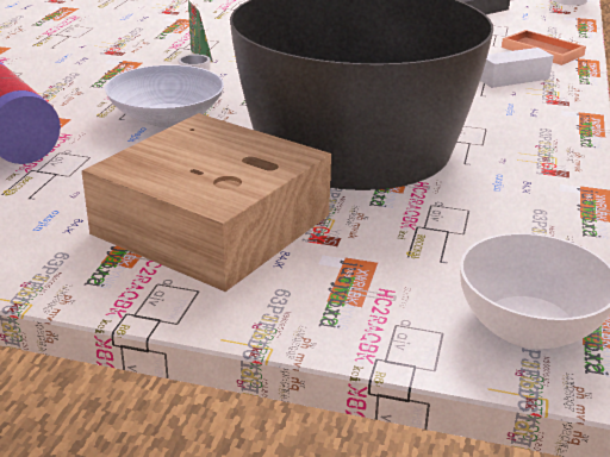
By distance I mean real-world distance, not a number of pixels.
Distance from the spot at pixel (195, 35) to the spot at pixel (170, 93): 13.4 cm
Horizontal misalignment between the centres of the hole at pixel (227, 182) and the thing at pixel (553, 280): 21.7 cm
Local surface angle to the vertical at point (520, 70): 0 deg
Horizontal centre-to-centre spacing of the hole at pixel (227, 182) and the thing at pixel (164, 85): 24.4 cm
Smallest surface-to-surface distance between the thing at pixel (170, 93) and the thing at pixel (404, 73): 3.4 cm
